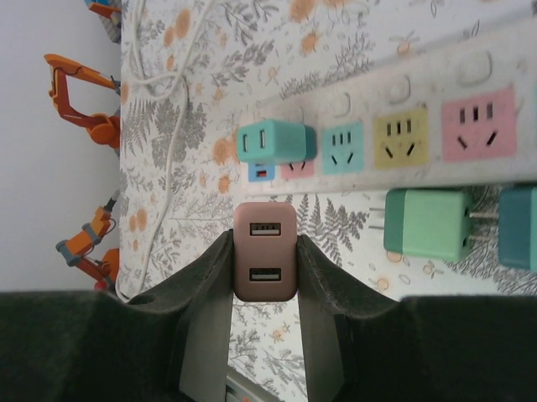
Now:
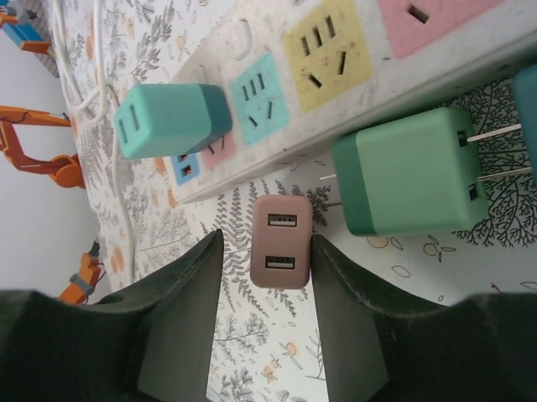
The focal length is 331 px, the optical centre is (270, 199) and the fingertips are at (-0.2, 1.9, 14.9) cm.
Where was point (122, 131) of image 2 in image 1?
[243, 143]
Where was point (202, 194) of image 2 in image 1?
[270, 194]
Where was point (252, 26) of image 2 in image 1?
[353, 102]
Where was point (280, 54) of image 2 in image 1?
[369, 127]
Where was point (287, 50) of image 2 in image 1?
[375, 127]
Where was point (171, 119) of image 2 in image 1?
[285, 146]
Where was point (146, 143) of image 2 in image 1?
[264, 158]
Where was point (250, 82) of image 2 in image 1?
[340, 135]
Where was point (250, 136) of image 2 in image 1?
[328, 169]
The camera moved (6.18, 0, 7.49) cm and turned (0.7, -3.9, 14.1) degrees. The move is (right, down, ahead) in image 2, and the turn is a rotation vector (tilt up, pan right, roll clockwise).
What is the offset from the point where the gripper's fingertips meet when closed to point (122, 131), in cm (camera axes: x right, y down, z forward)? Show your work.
In image 1: (243, 143)
Lens distortion: small
Corrected for the turn = (243, 143) rotated by (-0.7, 3.9, -14.1) degrees = (253, 153)
Parallax in x = 253 - 122 = 131 px
Pixels from centre = 253 - 270 = -17 px
Depth = (focal length * move right - pixels from centre * move ahead) / parallax = (331 * 6.18 - (-17) * 7.49) / 131 = (2045.58 - (-127.33)) / 131 = 2172.91 / 131 = 16.6 cm
Right of the camera = (x - centre x) * depth / focal length = (122 - 270) * 16.6 / 331 = -7.4 cm
Down from the camera = (y - centre y) * depth / focal length = (131 - 199) * 16.6 / 331 = -3.4 cm
From the fingertips = (right, down, depth) - fingertips = (-7.4, -3.4, 16.6) - (-0.2, 1.9, 14.9) = (-7.2, -5.3, 1.7) cm
Is that point where the fingertips would close? no
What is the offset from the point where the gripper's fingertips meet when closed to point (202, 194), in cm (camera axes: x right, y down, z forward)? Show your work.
In image 1: (270, 194)
Lens distortion: small
Corrected for the turn = (270, 194) rotated by (-0.7, 3.9, -14.1) degrees = (292, 195)
Parallax in x = 292 - 202 = 90 px
Pixels from centre = 292 - 270 = 22 px
Depth = (focal length * move right - pixels from centre * move ahead) / parallax = (331 * 6.18 - 22 * 7.49) / 90 = (2045.58 - 164.78) / 90 = 1880.8 / 90 = 20.9 cm
Right of the camera = (x - centre x) * depth / focal length = (202 - 270) * 20.9 / 331 = -4.3 cm
Down from the camera = (y - centre y) * depth / focal length = (194 - 199) * 20.9 / 331 = -0.3 cm
From the fingertips = (right, down, depth) - fingertips = (-4.3, -0.3, 20.9) - (-0.2, 1.9, 14.9) = (-4.1, -2.2, 6.0) cm
Is that point where the fingertips would close? no
